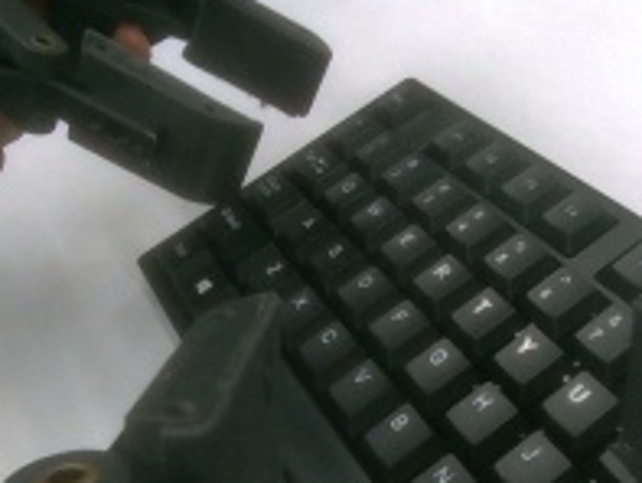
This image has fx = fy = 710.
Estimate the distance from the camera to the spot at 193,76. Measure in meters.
0.378

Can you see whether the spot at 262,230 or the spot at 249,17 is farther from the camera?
spot at 262,230

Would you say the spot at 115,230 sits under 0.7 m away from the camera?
Yep

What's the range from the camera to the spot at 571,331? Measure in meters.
0.179

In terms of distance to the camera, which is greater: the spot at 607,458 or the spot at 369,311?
spot at 369,311

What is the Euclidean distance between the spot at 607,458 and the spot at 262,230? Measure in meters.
0.141

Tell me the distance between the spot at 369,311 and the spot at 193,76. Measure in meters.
0.216

